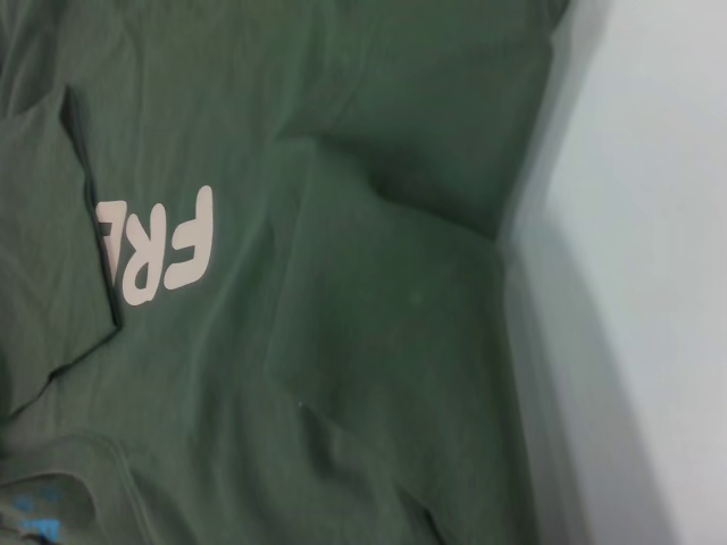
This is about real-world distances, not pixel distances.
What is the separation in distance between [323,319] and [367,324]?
0.018 meters

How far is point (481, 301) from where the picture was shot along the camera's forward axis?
0.712 ft

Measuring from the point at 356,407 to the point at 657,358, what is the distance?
0.096m

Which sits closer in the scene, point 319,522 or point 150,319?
point 319,522

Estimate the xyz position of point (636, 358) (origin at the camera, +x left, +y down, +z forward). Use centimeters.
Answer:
(-7.5, 2.3, 19.4)

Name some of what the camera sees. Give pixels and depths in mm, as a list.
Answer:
- shirt [364, 342]: 235 mm

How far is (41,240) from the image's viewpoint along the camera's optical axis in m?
0.417

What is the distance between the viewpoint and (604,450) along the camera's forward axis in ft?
0.642

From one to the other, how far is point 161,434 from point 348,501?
0.372ft

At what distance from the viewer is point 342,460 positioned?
9.50 inches

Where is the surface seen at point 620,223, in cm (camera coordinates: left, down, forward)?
(-7.4, -1.6, 20.3)

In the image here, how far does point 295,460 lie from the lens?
25.6 cm

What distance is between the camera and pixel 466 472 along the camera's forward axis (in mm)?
207

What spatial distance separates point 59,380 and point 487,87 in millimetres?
283

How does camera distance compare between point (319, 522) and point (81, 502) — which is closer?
point (319, 522)

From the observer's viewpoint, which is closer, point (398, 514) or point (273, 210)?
point (398, 514)

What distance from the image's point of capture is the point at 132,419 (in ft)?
1.077

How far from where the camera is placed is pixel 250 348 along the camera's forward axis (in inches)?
11.25
